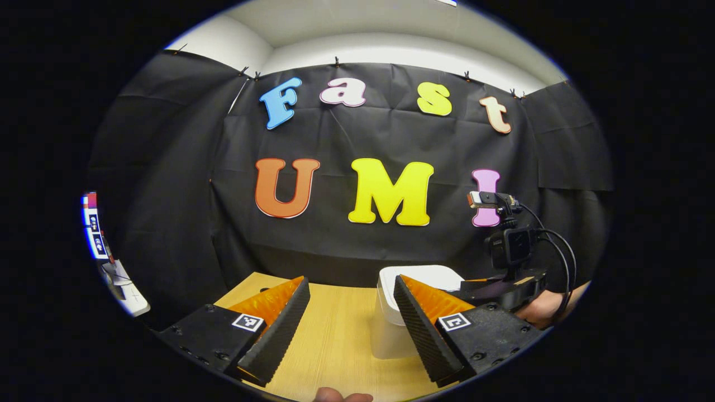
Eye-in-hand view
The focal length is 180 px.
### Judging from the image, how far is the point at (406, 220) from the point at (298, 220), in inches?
17.5 in.

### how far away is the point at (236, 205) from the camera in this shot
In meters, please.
0.681 m.

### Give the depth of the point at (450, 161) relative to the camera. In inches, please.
27.7 in.

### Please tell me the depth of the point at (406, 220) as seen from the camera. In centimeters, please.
70.6 cm.

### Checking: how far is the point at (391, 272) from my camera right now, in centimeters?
39.7 cm.

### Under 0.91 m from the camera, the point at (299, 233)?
Yes.

